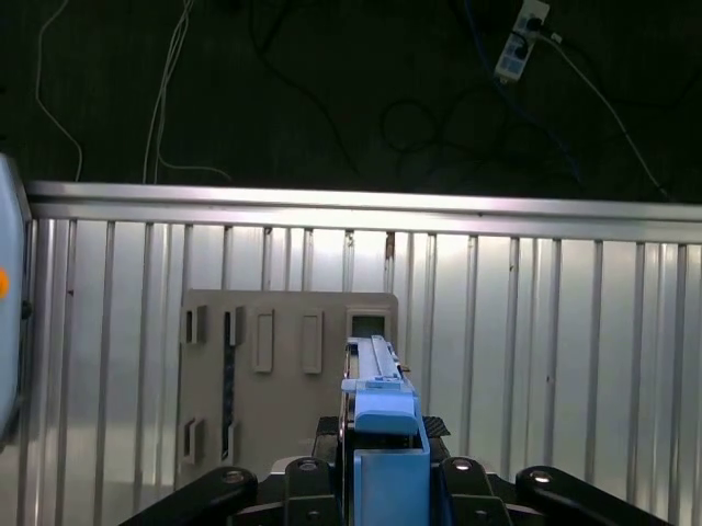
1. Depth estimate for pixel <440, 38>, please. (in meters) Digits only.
1.26
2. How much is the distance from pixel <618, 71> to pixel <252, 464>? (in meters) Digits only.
1.42
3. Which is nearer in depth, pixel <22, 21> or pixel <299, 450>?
pixel <299, 450>
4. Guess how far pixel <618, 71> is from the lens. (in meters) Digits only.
1.24
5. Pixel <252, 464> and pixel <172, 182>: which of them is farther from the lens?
pixel <172, 182>
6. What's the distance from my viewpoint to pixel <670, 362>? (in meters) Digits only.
0.41
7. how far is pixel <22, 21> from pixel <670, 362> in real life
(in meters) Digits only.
1.83
